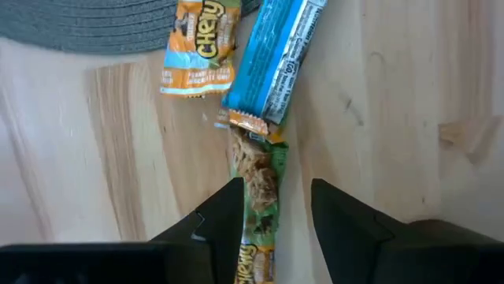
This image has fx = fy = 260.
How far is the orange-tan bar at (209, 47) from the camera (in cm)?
14.2
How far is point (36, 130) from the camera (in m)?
0.17
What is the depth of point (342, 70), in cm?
15.9
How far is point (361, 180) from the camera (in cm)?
17.2
